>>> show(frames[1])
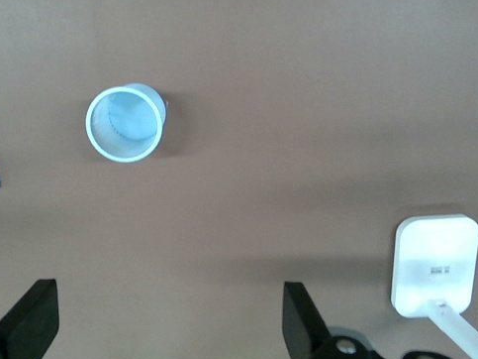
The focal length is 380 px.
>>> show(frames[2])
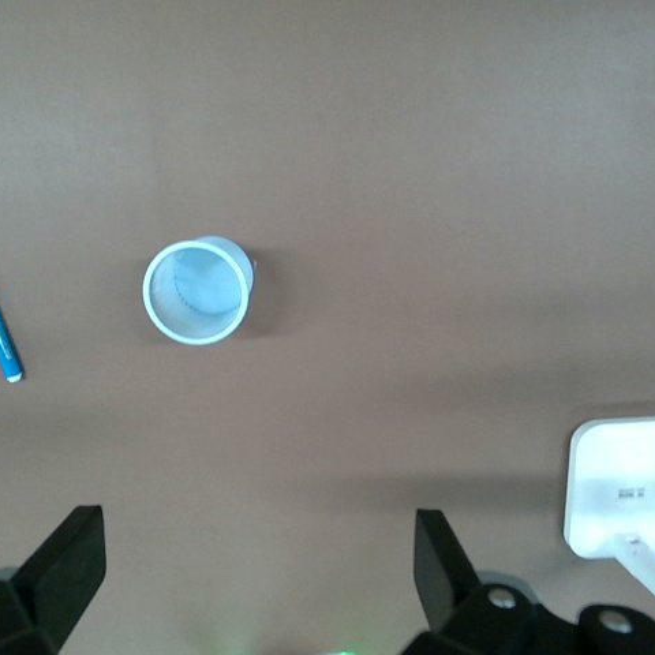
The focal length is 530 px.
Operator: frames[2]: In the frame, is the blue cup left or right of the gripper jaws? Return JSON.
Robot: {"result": "left"}
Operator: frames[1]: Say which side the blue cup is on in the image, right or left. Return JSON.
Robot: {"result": "left"}
